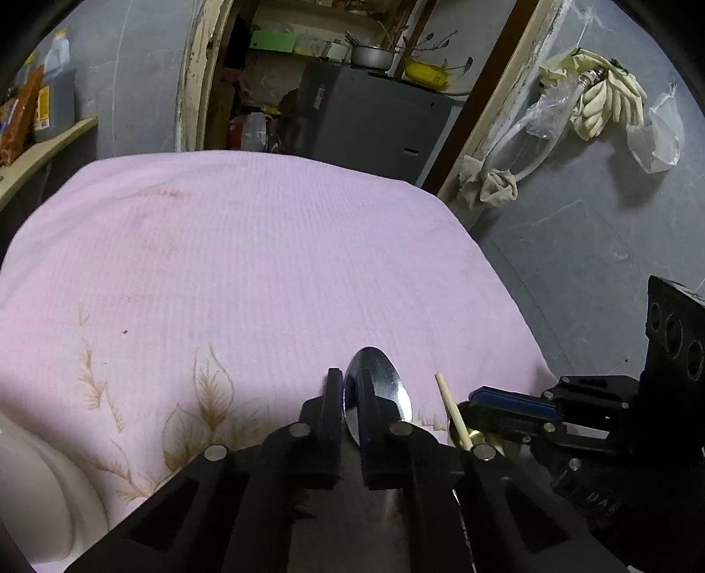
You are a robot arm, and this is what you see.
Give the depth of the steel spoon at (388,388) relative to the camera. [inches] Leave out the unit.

4.6

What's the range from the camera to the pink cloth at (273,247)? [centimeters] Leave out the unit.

16.5

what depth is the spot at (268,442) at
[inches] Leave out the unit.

2.9

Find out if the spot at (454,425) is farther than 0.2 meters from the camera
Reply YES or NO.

NO.

